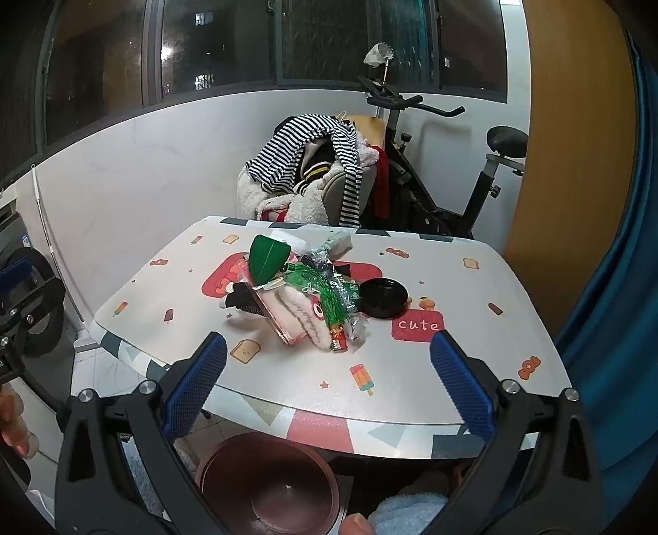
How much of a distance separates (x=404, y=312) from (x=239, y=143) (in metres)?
1.142

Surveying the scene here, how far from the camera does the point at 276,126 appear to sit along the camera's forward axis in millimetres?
1180

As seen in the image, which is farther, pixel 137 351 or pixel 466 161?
pixel 466 161

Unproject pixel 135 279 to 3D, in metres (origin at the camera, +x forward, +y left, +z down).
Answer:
(0.524, 0.510, 0.040)

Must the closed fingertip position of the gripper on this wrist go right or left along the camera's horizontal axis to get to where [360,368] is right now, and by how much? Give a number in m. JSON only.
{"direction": "right", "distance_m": 0.042}

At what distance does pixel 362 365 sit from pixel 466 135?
4.135 feet

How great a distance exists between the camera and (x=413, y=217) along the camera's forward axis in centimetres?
118.4

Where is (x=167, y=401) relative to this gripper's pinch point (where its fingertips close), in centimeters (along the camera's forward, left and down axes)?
(-6.7, 5.5, 0.9)

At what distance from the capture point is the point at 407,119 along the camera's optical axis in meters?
1.328

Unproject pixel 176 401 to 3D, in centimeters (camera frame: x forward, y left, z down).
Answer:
(6.5, 5.2, 4.6)

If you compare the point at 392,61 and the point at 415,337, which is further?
the point at 392,61

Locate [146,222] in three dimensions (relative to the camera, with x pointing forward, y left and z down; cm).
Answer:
(101.9, 91.9, -21.0)

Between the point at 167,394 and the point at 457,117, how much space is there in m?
1.474

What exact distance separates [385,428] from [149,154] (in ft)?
4.340

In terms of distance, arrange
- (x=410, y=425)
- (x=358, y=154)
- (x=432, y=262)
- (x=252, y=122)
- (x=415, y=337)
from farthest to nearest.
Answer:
1. (x=252, y=122)
2. (x=358, y=154)
3. (x=432, y=262)
4. (x=415, y=337)
5. (x=410, y=425)

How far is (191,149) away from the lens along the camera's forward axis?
1.002 meters

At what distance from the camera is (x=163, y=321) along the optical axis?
1.366 ft

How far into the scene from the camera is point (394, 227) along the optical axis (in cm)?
122.2

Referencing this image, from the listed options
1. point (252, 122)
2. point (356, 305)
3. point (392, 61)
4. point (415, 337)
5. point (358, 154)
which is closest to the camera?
point (415, 337)

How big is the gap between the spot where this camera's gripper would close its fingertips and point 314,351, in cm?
26.2

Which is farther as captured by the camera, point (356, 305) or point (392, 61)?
point (392, 61)

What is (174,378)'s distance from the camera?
73mm

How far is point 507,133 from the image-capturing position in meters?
0.682

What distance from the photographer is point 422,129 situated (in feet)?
4.163

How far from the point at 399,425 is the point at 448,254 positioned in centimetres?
45.8

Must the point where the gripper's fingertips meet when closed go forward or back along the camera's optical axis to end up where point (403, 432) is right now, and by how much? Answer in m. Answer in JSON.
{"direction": "forward", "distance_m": 0.125}

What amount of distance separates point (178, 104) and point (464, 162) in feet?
4.780
